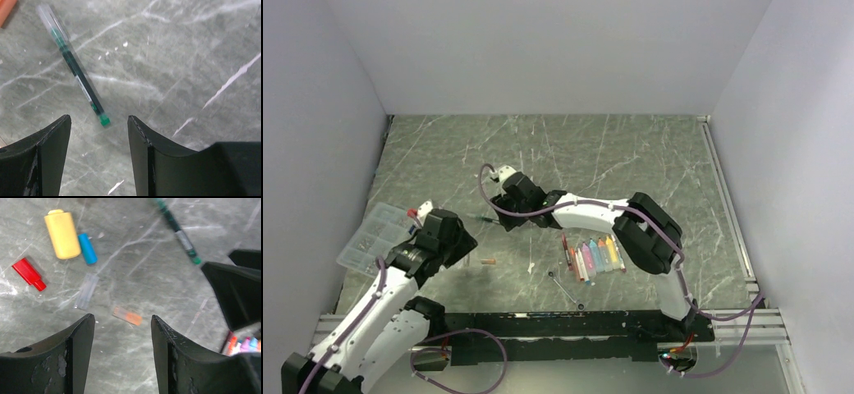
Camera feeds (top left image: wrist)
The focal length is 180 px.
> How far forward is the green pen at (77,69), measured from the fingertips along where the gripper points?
58mm.
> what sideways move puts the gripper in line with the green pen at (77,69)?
25mm left.
